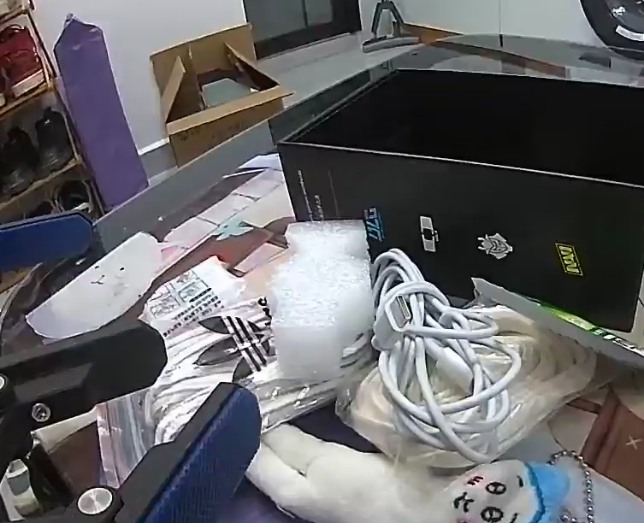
### camera to the spot at pixel x=85, y=520 distance pls
Give it in cm. No need to be exact.
7

### How much distance separates the camera from the spot at pixel x=612, y=437? Give it in cm. No need to be exact.
16

### depth of the spot at pixel x=286, y=2
Give it in cm. No need to be exact.
223

### Tell me the distance between the camera and the spot at pixel x=167, y=271. Give it in cm. No need to be exact.
33

